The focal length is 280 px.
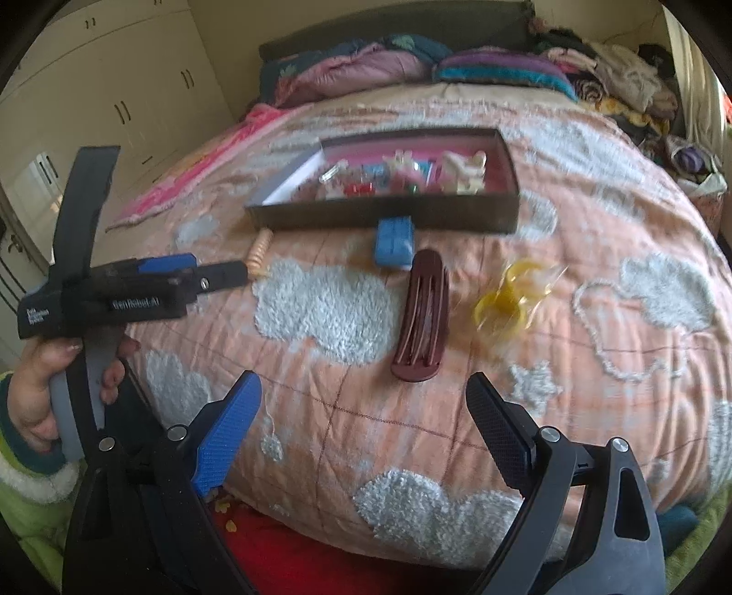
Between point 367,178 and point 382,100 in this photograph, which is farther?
point 382,100

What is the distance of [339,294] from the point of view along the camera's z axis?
0.760 feet

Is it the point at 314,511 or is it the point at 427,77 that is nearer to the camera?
the point at 314,511

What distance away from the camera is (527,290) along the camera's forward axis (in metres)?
0.177

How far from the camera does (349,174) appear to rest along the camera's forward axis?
1.042 feet

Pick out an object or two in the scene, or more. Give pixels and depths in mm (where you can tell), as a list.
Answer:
- blue box (394, 240): 224 mm
- wardrobe (115, 92)
- orange spiral clip (259, 252): 276 mm
- maroon hair clip (423, 316): 193 mm

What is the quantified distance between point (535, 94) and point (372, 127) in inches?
27.47

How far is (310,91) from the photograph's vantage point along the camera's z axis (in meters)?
1.113

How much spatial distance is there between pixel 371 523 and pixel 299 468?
6.1cm

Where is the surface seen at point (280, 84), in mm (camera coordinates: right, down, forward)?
(-426, -1095, 1072)

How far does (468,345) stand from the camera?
0.569 ft

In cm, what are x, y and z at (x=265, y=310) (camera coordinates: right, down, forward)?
(-8.7, 0.9, 23.8)

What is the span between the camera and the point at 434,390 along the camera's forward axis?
0.163 meters

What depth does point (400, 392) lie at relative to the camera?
0.167m

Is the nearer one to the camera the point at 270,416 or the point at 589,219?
the point at 270,416

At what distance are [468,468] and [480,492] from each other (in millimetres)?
17

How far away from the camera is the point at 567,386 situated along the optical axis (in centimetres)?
13.4

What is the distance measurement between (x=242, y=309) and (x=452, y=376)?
7.59 inches
